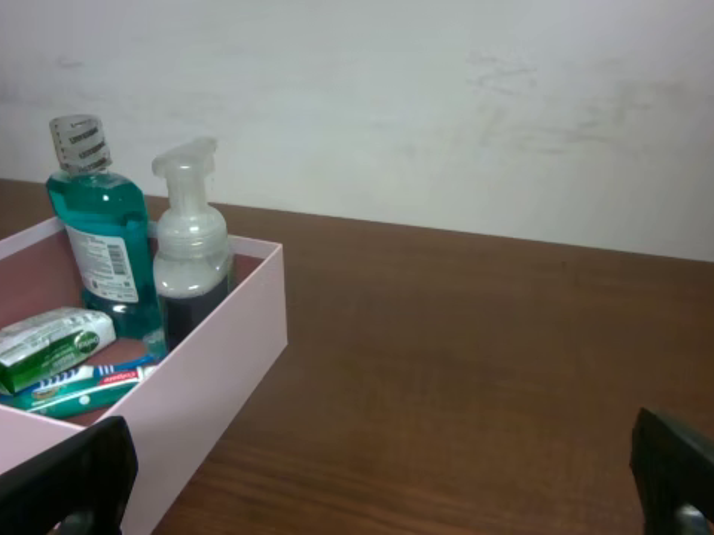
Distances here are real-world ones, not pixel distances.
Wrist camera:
measured distance the spot at pixel column 94, row 49 to the spot at pixel column 87, row 479: 0.684 m
spatial distance the spot at pixel column 310, row 396 to the spot at pixel column 482, row 214: 0.357 m
depth to the container at column 214, row 381: 0.290 m
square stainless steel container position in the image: not in the image
